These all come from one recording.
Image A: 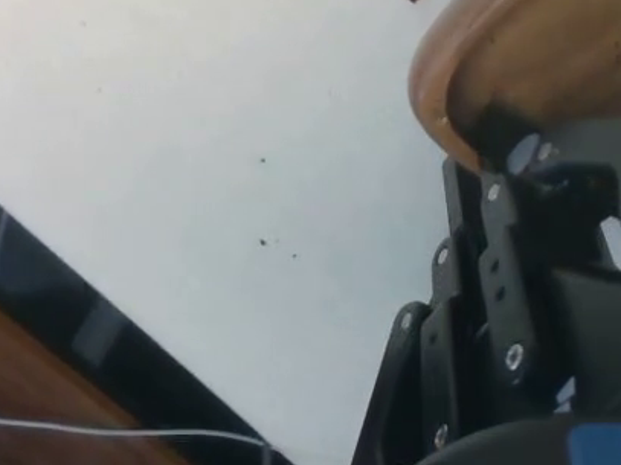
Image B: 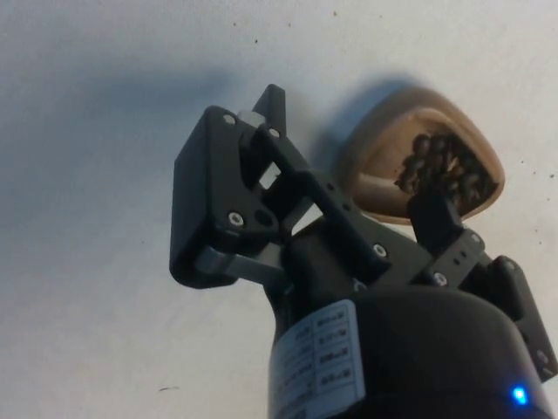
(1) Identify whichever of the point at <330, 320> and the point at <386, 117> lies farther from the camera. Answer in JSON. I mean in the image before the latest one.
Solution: {"value": "point at <330, 320>"}
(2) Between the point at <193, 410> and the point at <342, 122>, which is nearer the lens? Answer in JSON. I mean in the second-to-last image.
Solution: {"value": "point at <342, 122>"}
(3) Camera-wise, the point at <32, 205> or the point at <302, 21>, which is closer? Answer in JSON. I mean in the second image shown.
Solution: {"value": "point at <302, 21>"}
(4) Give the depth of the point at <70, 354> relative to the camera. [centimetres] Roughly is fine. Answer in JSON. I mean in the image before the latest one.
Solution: {"value_cm": 76}
